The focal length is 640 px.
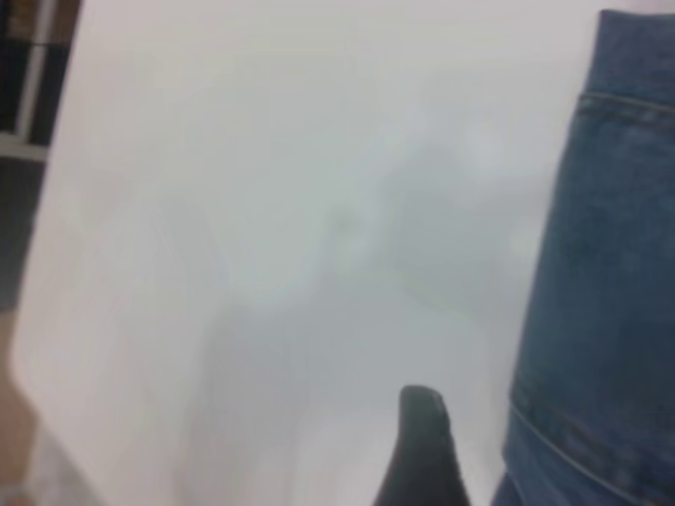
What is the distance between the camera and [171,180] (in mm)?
471

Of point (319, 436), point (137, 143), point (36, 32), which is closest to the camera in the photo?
point (319, 436)

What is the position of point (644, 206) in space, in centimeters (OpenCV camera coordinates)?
(11.6, -2.0, 24.1)

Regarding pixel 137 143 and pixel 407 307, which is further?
pixel 137 143

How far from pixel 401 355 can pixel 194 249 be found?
18.8 centimetres

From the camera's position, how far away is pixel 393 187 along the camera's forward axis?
13.14 inches

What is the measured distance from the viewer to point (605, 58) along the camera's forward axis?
26.0cm

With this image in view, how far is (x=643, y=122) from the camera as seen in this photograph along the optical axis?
9.64 inches

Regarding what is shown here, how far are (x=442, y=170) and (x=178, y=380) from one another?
24.2cm

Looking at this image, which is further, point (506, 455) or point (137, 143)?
point (137, 143)

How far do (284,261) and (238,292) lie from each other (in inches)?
1.74

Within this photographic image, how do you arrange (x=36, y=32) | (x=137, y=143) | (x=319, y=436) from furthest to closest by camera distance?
(x=36, y=32)
(x=137, y=143)
(x=319, y=436)

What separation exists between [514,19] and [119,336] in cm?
36.1

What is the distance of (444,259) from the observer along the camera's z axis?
0.308 m

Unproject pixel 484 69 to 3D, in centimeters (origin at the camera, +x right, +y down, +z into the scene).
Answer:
(7.2, -9.0, 30.6)

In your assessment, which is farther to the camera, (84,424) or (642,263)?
(84,424)

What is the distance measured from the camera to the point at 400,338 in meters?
0.325

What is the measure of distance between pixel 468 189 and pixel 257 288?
6.15 inches

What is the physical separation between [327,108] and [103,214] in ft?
0.810

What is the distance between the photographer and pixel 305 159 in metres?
0.381

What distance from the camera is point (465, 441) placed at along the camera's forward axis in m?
0.298

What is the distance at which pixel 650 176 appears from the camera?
24.0cm

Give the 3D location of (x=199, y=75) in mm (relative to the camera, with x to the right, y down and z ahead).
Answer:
(-94, -131, 458)
